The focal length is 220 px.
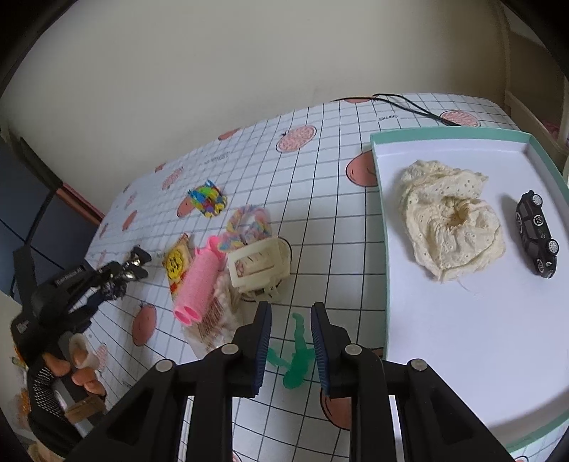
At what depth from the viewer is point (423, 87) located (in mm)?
285

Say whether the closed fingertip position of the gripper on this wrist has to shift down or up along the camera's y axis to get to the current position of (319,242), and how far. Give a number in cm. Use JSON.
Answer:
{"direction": "up", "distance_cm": 4.4}

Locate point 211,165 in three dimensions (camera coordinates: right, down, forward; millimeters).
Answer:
(-147, -163, 380)

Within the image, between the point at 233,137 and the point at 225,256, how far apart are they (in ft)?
1.02

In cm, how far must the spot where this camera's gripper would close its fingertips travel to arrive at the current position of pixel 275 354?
6.0

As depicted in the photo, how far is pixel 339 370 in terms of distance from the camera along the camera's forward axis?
0.07 meters

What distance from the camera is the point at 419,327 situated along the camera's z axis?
0.415ft

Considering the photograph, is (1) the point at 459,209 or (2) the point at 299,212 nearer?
(1) the point at 459,209

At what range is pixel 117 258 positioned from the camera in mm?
396

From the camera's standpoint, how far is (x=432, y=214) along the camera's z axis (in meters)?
0.14

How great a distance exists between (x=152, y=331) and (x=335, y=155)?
0.33 meters

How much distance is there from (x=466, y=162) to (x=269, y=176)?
9.72 inches

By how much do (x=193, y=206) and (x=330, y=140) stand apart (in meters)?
0.24

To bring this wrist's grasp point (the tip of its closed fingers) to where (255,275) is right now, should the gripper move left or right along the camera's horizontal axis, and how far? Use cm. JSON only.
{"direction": "left", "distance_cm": 2.8}

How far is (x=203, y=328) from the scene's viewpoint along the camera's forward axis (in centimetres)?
16.4

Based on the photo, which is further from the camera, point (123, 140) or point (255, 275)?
point (123, 140)

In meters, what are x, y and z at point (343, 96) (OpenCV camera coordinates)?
(0.116, -0.326, 0.368)

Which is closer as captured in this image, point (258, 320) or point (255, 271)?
point (258, 320)

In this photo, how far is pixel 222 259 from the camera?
22.2 cm

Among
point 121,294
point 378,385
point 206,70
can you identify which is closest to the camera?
point 378,385

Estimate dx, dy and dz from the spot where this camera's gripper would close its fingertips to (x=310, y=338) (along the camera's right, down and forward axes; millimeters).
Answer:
(16, 32, 30)

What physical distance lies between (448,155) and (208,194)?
292 millimetres

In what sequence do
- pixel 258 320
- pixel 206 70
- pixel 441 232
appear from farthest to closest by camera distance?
pixel 206 70 > pixel 441 232 > pixel 258 320

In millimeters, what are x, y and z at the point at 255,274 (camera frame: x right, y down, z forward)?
(-27, 20, 180)

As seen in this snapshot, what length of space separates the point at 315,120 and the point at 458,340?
35.4 cm

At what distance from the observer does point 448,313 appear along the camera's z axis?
0.12 meters

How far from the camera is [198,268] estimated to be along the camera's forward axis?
0.19 m
